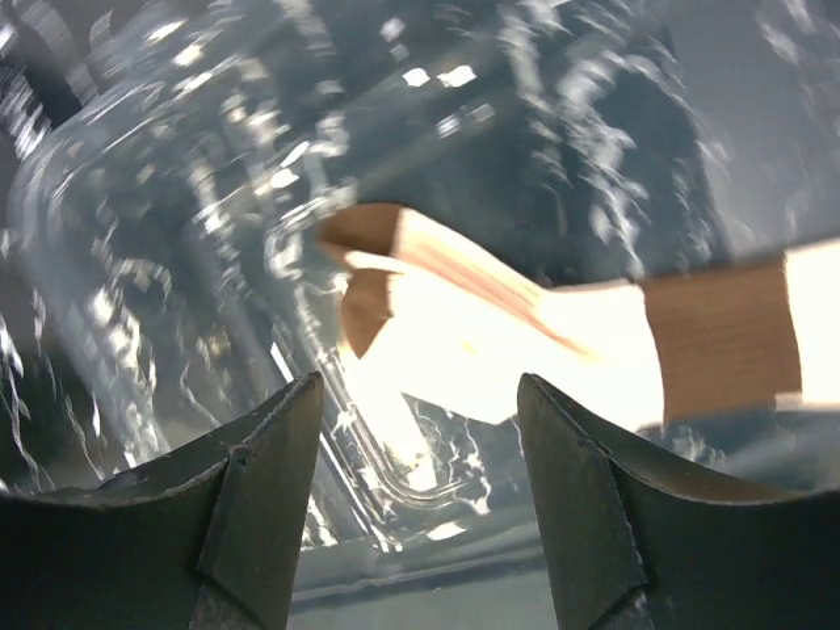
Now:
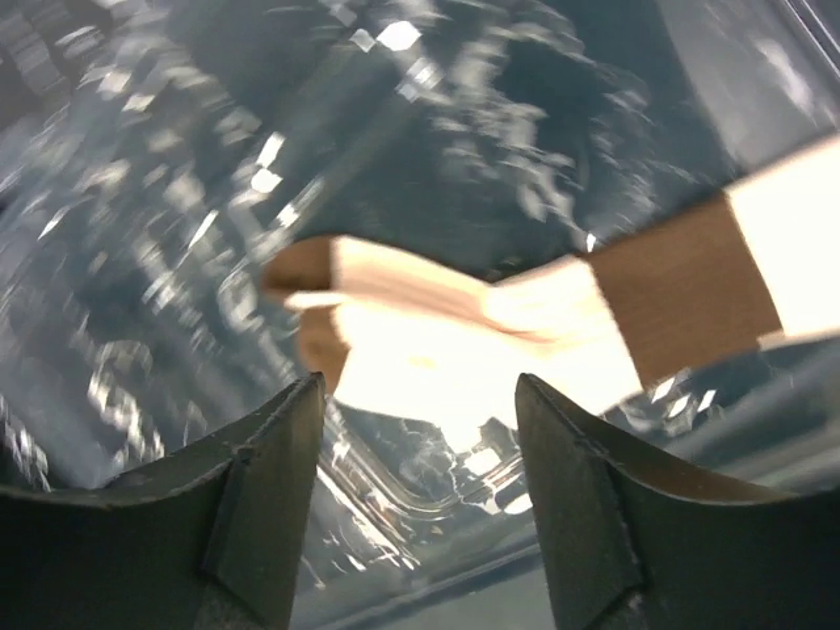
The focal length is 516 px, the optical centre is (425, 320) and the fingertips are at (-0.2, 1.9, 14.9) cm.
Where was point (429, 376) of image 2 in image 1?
[463, 362]
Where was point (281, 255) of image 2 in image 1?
[344, 213]
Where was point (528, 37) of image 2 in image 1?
[638, 70]
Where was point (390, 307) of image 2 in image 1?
[446, 287]
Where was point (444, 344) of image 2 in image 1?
[487, 334]
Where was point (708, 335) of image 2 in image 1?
[735, 381]
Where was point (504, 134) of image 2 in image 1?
[592, 153]
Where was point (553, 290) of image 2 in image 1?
[602, 307]
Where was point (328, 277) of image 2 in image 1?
[389, 244]
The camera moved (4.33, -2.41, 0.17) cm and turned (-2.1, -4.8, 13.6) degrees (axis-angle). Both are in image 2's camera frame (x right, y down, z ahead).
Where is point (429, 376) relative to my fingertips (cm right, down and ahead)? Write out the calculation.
Same point in image 1: (463, 362)
Lens distortion: small
Corrected for the turn = (463, 362) rotated by (2.1, 4.8, -13.6) degrees = (513, 328)
Disparity in x = 513 − 429 = 84 px
Pixels from centre = 513 − 425 = 88 px
Depth = (focal length × move right − pixels from centre × move ahead) / disparity = (516 × 4.33 − 88 × 0.17) / 84 = (2234.28 − 14.96) / 84 = 2219.32 / 84 = 26.4 cm
Right of the camera = (x − centre x) × depth / focal length = (429 − 425) × 26.4 / 516 = 0.2 cm
Down from the camera = (y − centre y) × depth / focal length = (376 − 320) × 26.4 / 516 = 2.9 cm
Offset = (right, down, depth) − fingertips = (0.2, 2.9, 26.4) − (-0.2, 1.9, 14.9) = (0.4, 1.0, 11.5) cm
Is that point where the fingertips would close? no
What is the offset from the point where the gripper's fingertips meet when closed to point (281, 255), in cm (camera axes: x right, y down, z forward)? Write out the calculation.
Same point in image 1: (344, 213)
Lens distortion: small
Corrected for the turn = (344, 213) rotated by (2.1, 4.8, -13.6) degrees = (362, 212)
Disparity in x = 362 − 281 = 81 px
Pixels from centre = 362 − 425 = -63 px
Depth = (focal length × move right − pixels from centre × move ahead) / disparity = (516 × 4.33 − (-63) × 0.17) / 81 = (2234.28 − (-10.71)) / 81 = 2244.99 / 81 = 27.7 cm
Right of the camera = (x − centre x) × depth / focal length = (281 − 425) × 27.7 / 516 = -7.7 cm
Down from the camera = (y − centre y) × depth / focal length = (255 − 320) × 27.7 / 516 = -3.5 cm
Offset = (right, down, depth) − fingertips = (-7.7, -3.5, 27.7) − (-0.2, 1.9, 14.9) = (-7.5, -5.4, 12.8) cm
Is that point where the fingertips would close? no
